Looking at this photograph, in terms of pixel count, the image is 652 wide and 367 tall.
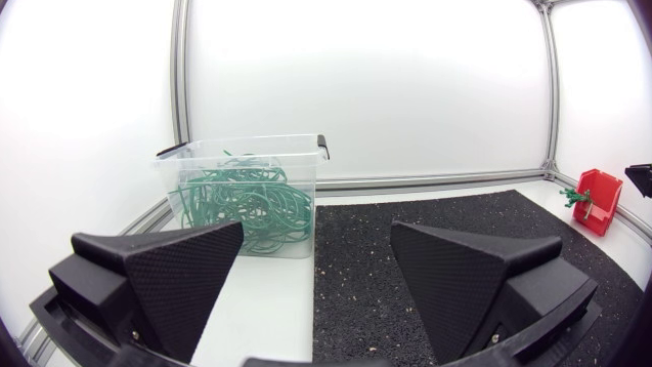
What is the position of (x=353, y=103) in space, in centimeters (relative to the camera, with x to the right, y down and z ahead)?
(7.4, -20.9, 58.0)

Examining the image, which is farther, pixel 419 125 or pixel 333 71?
pixel 419 125

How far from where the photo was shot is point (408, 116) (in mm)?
595

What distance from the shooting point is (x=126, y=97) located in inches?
12.86

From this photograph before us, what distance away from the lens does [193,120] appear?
575 mm

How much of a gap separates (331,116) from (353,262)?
391mm

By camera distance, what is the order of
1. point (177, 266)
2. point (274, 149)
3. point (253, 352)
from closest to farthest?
point (177, 266) → point (253, 352) → point (274, 149)

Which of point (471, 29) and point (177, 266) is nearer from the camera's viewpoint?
point (177, 266)

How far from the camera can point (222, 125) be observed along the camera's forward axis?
0.585 metres

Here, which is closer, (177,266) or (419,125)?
(177,266)

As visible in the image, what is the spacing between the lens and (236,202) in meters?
0.320

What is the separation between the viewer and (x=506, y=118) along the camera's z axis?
600mm

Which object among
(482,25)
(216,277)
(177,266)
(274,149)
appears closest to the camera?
(177,266)

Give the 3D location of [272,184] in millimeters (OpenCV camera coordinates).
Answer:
(-72, 1, 307)

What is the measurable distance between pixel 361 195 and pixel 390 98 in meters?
0.270

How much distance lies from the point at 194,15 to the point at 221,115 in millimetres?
333

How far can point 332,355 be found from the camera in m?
0.187

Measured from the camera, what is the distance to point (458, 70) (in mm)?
550

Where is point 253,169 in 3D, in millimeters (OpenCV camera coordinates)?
(-94, -17, 291)

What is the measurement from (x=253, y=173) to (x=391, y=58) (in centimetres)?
48.7

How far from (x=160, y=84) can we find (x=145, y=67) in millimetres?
74

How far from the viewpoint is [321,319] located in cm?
23.5

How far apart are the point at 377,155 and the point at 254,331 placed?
0.527 meters
